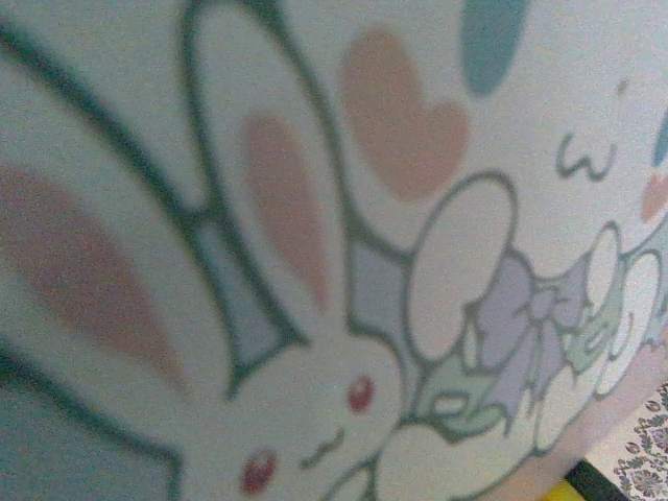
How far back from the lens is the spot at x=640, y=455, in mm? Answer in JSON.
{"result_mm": 517}
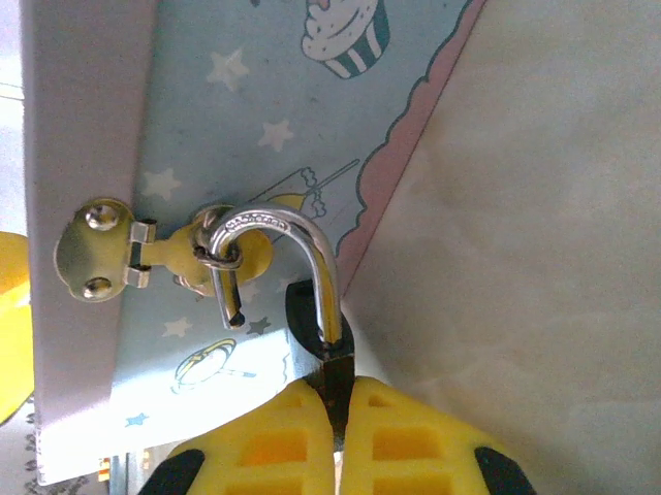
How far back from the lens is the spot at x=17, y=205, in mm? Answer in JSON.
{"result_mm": 584}
